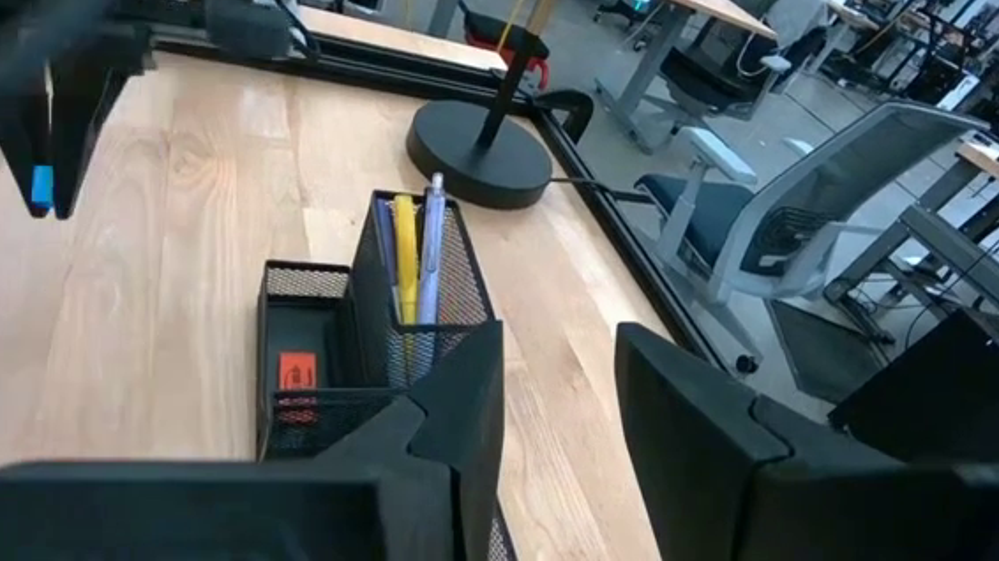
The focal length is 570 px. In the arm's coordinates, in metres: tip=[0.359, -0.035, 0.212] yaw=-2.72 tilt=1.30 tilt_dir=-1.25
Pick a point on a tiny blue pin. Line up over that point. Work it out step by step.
Tiny blue pin: at (45, 172)
Where the gripper would land: below the picture
Gap right in the picture: about -0.174 m
Gap up in the picture: about 0.126 m
Picture right, in the arm's axes = (cos(yaw), sin(yaw)) = (cos(-2.72), sin(-2.72)) = (-0.912, -0.409)
Picture up, in the arm's axes = (-sin(yaw), cos(yaw)) = (0.409, -0.912)
Move = gap right * picture right + gap up * picture up = -0.174 * (-0.912, -0.409) + 0.126 * (0.409, -0.912) = (0.210, -0.044) m
Target = tip + move = (0.359, -0.035) + (0.210, -0.044) = (0.569, -0.079) m
Length of the move = sqrt(0.210^2 + (-0.044)^2) = 0.215 m
Lined up already (within 0.02 m)? 0.215 >= 0.02, so no
